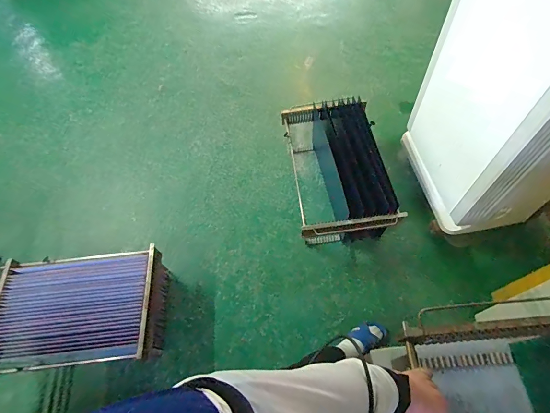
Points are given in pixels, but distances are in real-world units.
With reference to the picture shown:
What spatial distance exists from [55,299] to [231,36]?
6.763 ft

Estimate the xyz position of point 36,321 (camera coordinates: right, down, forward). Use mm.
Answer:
(-882, 428, 1269)

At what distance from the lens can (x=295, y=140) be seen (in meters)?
1.886

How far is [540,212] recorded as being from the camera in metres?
1.489

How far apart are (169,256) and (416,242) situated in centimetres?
120.6

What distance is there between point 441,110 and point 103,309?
157.5 centimetres

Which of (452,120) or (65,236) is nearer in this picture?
(452,120)

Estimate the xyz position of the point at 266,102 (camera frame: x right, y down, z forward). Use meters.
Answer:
(-0.052, -0.667, 2.121)

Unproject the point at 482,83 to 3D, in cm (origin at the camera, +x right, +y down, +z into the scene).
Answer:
(70.4, -41.6, 107.6)

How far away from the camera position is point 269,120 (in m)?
2.054

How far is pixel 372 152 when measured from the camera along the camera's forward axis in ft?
4.554

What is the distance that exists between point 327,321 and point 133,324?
2.538 feet

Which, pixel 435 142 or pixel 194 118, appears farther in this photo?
pixel 194 118

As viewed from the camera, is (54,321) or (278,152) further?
(278,152)

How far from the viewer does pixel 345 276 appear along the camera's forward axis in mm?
1489

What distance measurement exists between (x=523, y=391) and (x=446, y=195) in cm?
85.0

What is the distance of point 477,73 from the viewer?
43.02 inches

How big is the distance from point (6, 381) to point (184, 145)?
1.310 meters

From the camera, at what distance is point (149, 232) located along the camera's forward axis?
5.613 ft

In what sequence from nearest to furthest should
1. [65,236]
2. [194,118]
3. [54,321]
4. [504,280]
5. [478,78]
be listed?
[478,78] < [54,321] < [504,280] < [65,236] < [194,118]

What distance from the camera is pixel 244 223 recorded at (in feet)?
5.417

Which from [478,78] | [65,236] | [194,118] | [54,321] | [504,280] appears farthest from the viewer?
[194,118]

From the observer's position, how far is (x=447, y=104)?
4.241 ft
